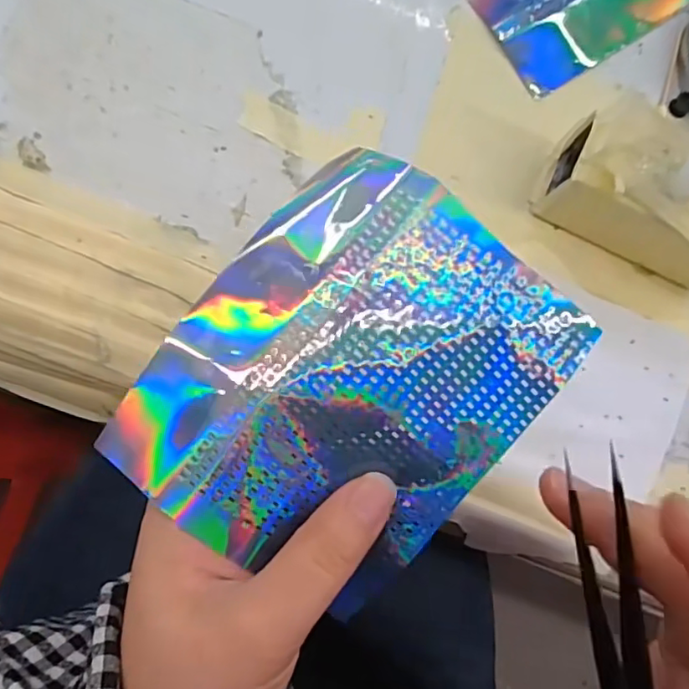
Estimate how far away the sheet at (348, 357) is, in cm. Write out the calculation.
Opposite edges: (482, 225), (204, 545)
Real size ≈ 12.7 cm
Size in pixels = √((482 − 204)² + (545 − 225)²) = 424 px
Focal length ≈ 580 px
Distance from the camera = focal length × real size / size in pixels = 580 × 12.7 / 424 = 17.4 cm
